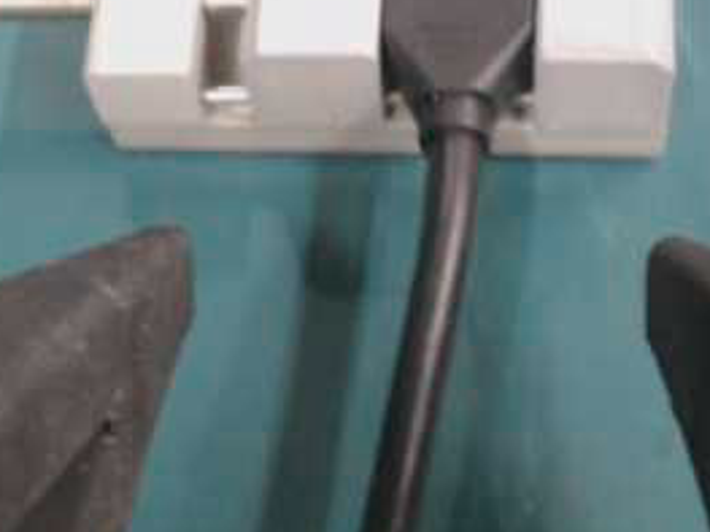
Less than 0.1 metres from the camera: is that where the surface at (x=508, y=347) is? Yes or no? No
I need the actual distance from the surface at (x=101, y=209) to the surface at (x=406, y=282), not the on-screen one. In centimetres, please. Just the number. 3.5
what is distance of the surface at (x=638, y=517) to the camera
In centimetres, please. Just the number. 17.2
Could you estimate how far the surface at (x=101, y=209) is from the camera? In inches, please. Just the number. 7.5
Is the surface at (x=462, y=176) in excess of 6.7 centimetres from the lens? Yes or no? Yes
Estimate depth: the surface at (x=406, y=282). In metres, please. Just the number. 0.183
